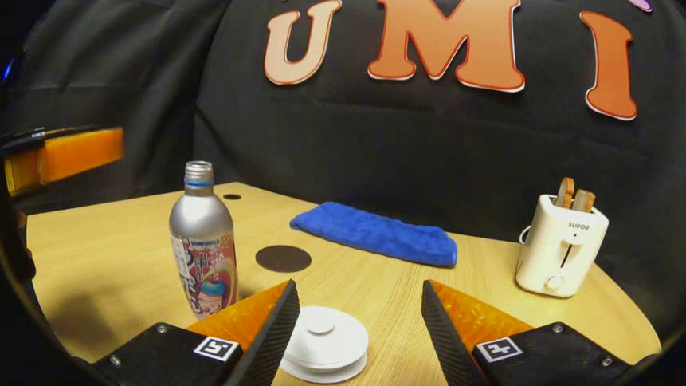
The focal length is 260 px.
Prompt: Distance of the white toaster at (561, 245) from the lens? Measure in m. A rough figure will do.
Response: 0.26

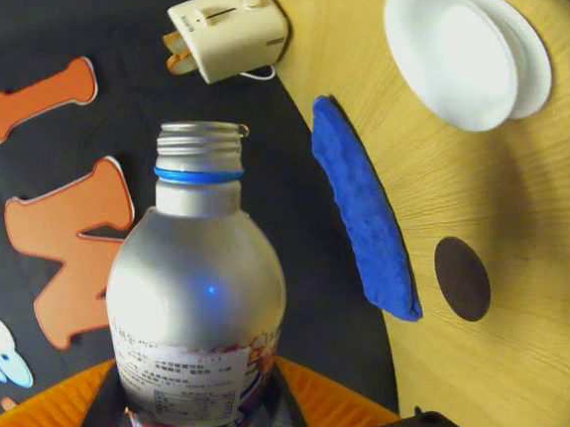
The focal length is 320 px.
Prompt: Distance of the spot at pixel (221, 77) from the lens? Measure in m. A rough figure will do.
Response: 0.49

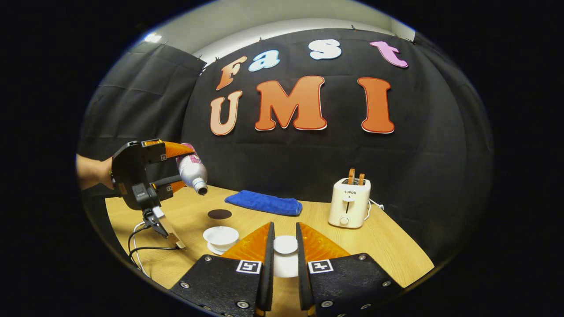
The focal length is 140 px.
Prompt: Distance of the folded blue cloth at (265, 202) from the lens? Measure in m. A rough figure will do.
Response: 0.60

